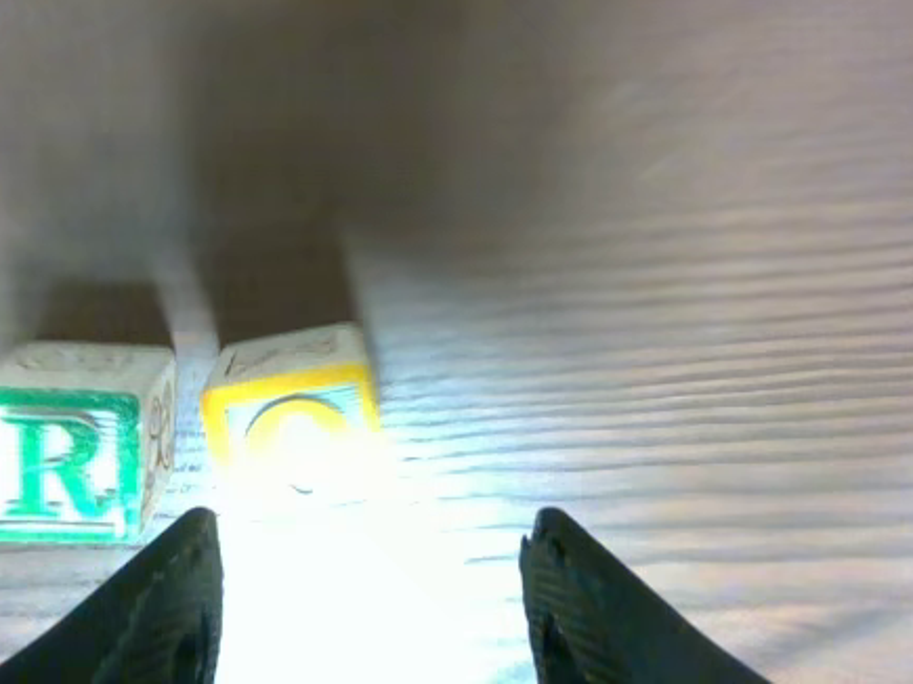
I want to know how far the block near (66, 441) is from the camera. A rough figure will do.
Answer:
113mm
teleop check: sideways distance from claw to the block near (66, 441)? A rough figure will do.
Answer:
left by 49mm
